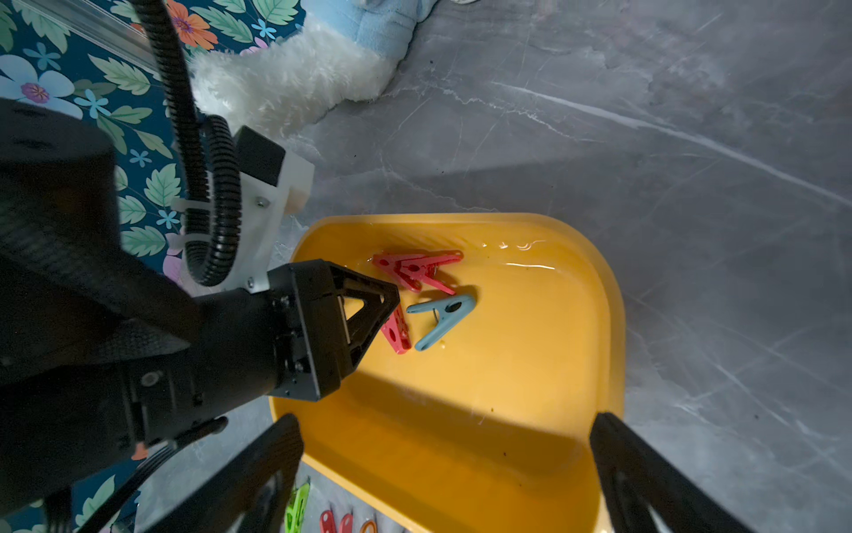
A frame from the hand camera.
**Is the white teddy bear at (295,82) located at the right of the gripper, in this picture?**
no

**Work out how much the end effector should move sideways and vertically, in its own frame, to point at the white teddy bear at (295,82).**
4.6 inches left; 3.9 inches up

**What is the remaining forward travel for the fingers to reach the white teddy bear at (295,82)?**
8.2 inches

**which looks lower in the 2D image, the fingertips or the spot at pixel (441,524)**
the spot at pixel (441,524)

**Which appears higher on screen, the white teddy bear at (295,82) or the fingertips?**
the white teddy bear at (295,82)

